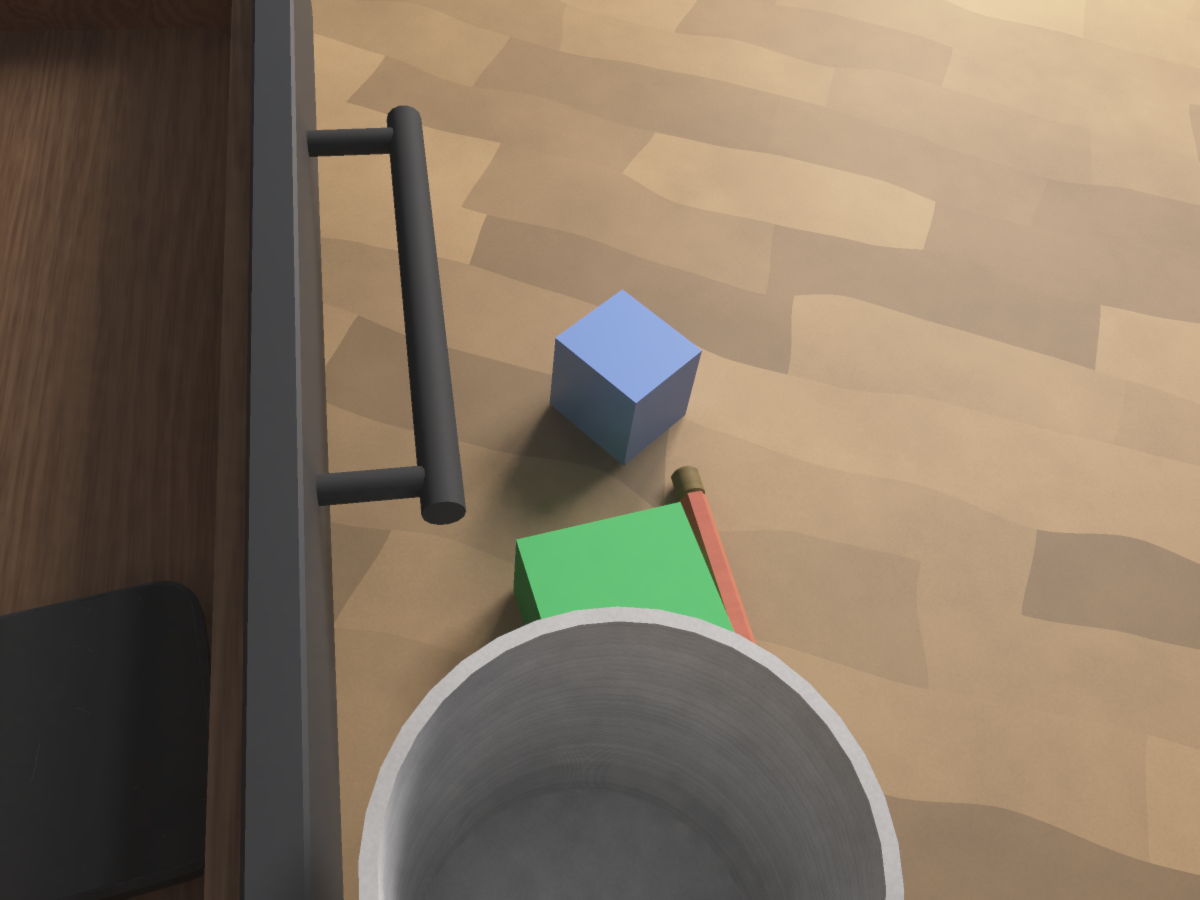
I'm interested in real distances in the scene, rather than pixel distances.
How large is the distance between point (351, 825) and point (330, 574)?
2.49 inches

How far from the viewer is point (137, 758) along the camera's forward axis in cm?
25.6

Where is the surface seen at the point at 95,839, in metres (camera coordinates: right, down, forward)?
(-0.111, 0.086, 0.245)

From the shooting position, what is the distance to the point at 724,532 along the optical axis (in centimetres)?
33.9

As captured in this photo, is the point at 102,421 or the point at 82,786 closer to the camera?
the point at 82,786

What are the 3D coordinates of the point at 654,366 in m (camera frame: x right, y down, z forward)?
(0.016, -0.025, 0.331)

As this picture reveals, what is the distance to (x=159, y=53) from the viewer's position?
0.410 metres

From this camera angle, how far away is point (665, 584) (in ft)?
0.965

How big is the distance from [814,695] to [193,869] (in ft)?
0.470

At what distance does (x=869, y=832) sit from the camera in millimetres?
191

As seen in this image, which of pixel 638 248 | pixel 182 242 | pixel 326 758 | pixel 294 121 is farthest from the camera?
pixel 638 248

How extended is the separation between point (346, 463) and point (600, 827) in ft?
0.439

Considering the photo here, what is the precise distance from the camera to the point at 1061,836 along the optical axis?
295 mm

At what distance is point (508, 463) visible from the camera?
34.6 cm

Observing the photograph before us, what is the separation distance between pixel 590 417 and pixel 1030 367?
0.525ft

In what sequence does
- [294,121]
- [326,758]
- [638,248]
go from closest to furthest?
[326,758] < [294,121] < [638,248]

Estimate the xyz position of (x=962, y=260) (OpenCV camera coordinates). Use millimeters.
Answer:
(136, -71, 416)

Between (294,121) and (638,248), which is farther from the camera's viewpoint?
(638,248)

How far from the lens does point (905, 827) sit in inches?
11.50

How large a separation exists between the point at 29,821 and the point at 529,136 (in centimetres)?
29.4

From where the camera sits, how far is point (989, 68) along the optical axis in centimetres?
48.7

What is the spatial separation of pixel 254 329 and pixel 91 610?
8.3 cm

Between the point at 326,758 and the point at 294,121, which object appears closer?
the point at 326,758
